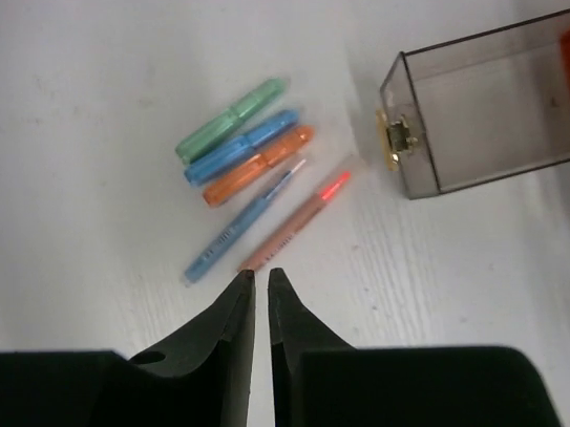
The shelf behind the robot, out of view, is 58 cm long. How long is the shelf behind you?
58 cm
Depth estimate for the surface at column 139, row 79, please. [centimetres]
29 centimetres
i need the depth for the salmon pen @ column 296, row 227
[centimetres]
28 centimetres
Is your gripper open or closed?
Nearly closed
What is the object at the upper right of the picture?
A grey box with a metal latch
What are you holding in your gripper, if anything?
I am not holding anything.
